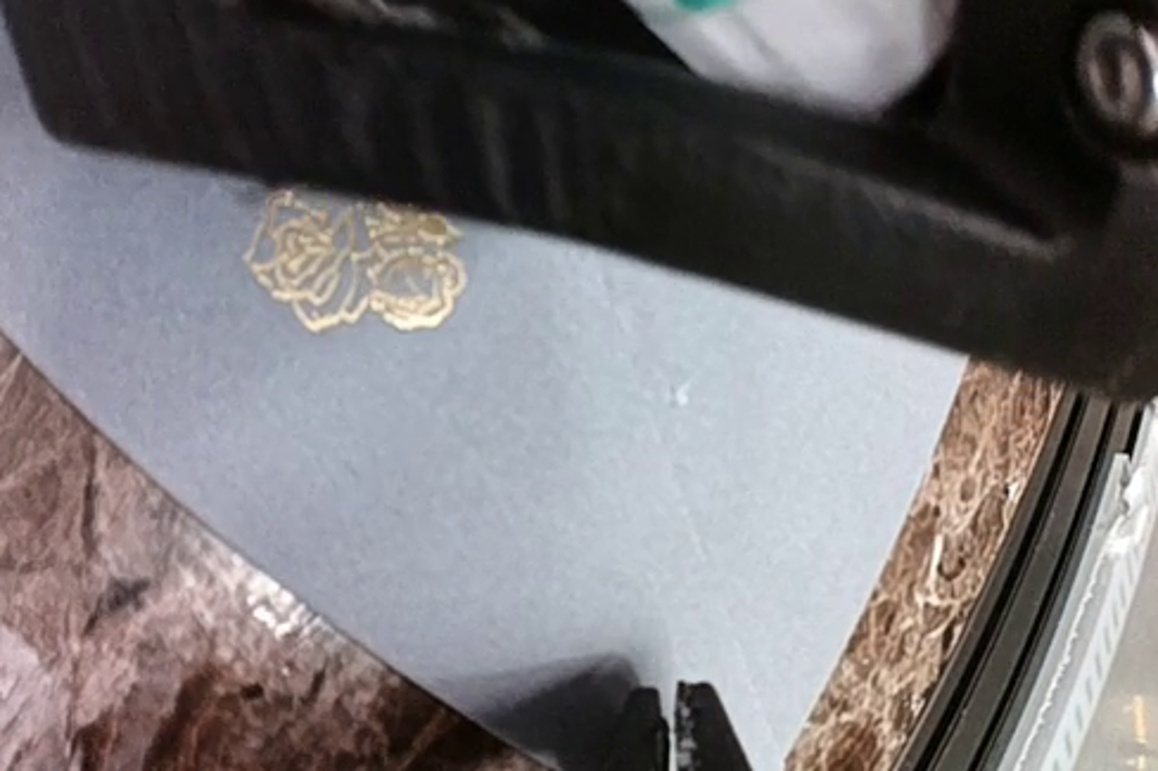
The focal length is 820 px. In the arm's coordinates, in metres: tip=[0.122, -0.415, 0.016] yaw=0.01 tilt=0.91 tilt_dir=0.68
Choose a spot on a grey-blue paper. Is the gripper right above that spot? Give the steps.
Grey-blue paper: at (630, 470)
Spot straight below the gripper: (646, 706)
Offset right in the picture: about -0.003 m
Offset up in the picture: about 0.032 m
Picture right, in the arm's axes = (cos(yaw), sin(yaw)) = (cos(0.01), sin(0.01)) = (1.000, 0.010)
Picture up, in the arm's axes = (-sin(yaw), cos(yaw)) = (-0.010, 1.000)
Move = offset right * picture right + offset up * picture up = -0.003 * (1.000, 0.010) + 0.032 * (-0.010, 1.000) = (-0.003, 0.032) m
New position = tip + move = (0.122, -0.415) + (-0.003, 0.032) = (0.119, -0.383) m
Length of the move = sqrt((-0.003)^2 + 0.032^2) = 0.032 m
Lined up (within 0.02 m)? 0.032 >= 0.02, so no
